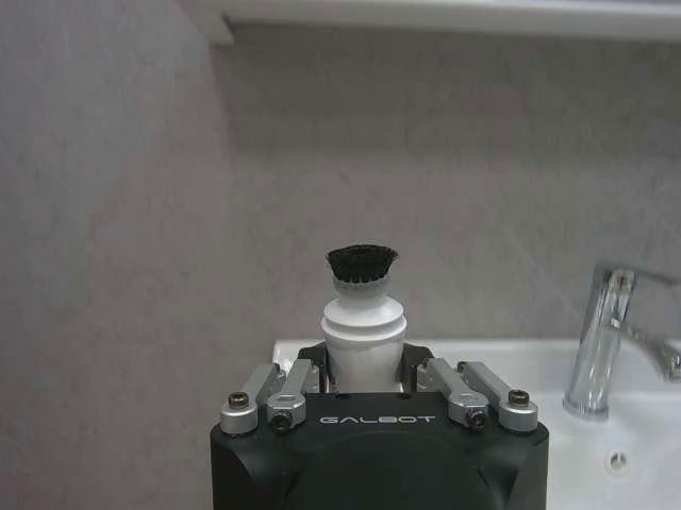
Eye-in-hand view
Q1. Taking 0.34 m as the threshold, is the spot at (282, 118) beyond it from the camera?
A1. Yep.

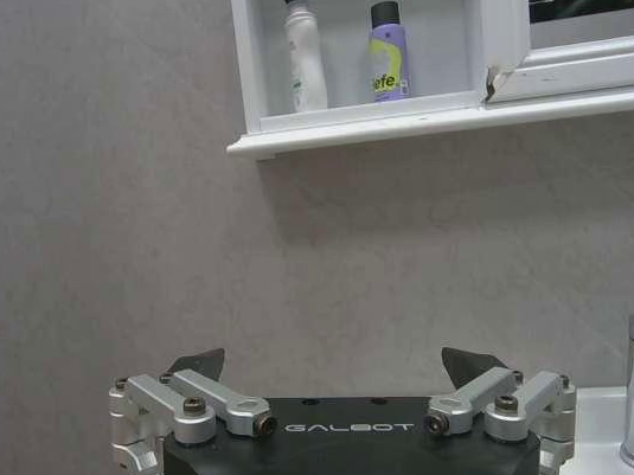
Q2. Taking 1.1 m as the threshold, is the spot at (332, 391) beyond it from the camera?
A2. Nope.

